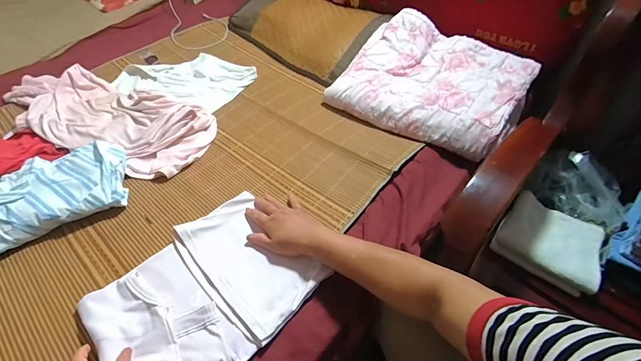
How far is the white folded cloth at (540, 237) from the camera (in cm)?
69.5
